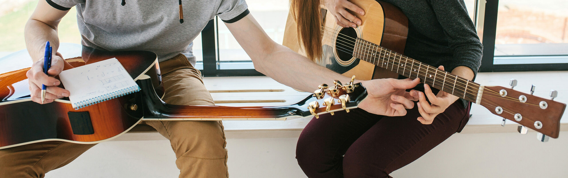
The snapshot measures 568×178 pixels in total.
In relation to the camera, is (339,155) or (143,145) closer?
(339,155)

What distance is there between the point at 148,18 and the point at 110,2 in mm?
132

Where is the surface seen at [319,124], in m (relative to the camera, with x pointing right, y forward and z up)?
(0.12, 1.16, -0.12)

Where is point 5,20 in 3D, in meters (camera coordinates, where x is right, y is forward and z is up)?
(-1.55, 1.87, 0.38)

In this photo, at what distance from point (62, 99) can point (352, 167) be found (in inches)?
32.3

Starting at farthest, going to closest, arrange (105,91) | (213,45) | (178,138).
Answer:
(213,45) > (178,138) > (105,91)

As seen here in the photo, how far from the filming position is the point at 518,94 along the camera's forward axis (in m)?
0.75

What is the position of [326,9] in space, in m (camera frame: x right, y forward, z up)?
(0.17, 1.38, 0.33)

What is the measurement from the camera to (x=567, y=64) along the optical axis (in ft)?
6.28

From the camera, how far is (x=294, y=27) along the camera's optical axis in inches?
59.7

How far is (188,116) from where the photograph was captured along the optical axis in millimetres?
946

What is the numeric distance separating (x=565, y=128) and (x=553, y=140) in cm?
8

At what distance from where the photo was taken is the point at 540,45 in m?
1.98

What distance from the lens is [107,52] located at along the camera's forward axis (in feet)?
3.80

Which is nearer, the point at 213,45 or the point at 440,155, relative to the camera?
the point at 440,155

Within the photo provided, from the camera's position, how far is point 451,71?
1015 mm

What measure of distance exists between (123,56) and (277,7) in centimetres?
100

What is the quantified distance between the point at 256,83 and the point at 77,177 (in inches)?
36.3

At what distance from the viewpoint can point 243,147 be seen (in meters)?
1.38

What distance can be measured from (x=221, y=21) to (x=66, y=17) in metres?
0.86

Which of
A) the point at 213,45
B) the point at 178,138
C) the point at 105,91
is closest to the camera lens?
the point at 105,91

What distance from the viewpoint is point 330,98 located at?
790 millimetres

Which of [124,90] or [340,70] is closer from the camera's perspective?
[124,90]
